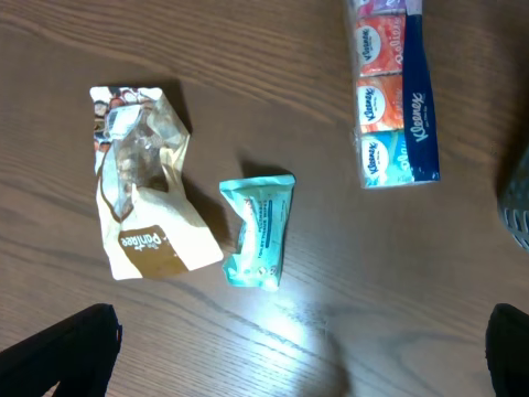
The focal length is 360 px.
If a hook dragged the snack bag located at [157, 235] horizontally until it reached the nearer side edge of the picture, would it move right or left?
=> left
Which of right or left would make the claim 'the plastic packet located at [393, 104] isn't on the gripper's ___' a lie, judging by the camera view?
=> right
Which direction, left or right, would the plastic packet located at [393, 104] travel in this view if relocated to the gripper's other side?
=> left
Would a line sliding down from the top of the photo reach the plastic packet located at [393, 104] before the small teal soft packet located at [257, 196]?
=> yes
